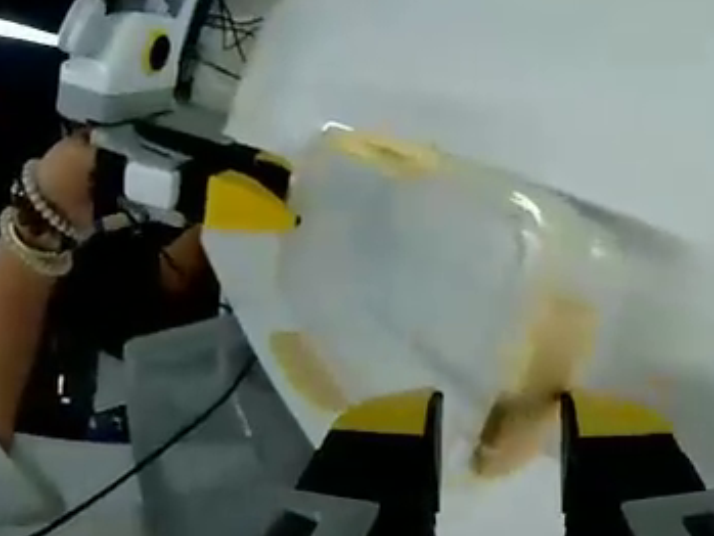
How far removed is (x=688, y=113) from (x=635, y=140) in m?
0.03

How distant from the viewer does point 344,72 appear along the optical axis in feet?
1.22

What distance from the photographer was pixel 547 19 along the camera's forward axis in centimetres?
18.6

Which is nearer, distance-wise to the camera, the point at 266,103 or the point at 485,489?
the point at 485,489

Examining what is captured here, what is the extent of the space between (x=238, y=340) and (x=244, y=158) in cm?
32.1

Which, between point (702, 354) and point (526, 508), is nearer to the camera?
point (702, 354)

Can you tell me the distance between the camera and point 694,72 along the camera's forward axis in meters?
0.12

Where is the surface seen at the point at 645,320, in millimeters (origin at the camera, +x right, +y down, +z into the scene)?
(109, 24, 140)

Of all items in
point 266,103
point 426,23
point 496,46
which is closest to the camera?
point 496,46

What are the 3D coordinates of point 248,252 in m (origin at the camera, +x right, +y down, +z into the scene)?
(-0.137, -0.016, 0.533)

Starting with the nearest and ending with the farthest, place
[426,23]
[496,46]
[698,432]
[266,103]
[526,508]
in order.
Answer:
[698,432], [526,508], [496,46], [426,23], [266,103]

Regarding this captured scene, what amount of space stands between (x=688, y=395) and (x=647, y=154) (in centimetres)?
10.0

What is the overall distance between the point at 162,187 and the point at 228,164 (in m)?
0.06

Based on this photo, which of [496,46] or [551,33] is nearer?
[551,33]

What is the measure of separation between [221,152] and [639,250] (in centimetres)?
24.3

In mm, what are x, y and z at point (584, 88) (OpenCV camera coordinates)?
(102, -83, 167)

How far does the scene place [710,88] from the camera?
115 mm

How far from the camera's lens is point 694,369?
12.1cm

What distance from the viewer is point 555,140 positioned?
0.590 feet

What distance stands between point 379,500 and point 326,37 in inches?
17.89

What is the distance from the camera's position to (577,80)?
170 mm

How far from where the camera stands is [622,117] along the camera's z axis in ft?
0.49

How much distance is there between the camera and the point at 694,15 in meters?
0.12
